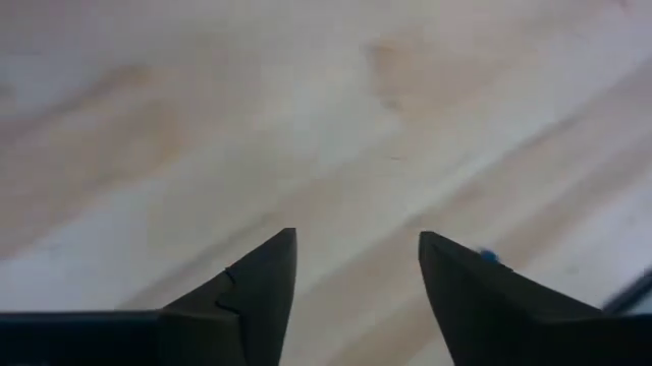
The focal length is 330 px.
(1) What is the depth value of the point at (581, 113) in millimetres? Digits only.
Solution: 206
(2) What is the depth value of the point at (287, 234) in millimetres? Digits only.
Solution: 101
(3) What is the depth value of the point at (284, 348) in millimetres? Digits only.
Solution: 173
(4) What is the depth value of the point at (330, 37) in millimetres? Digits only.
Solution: 153
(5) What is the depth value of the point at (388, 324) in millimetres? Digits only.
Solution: 189
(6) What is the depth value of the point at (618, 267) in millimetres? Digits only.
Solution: 234
